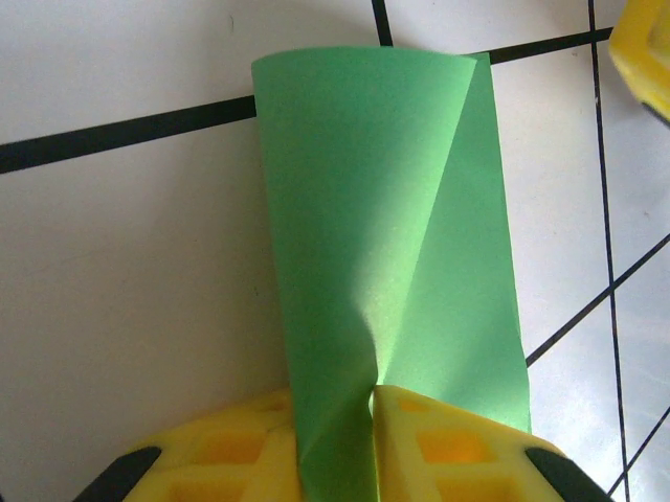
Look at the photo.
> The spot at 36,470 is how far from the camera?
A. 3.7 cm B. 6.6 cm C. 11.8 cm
B.
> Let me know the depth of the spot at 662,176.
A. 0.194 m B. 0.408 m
A.
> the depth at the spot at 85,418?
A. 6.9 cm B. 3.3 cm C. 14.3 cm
A.
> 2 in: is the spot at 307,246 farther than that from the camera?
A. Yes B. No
A.
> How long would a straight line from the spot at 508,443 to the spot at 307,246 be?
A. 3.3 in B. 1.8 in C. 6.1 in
B.
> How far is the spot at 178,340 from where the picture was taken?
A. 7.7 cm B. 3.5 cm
A.
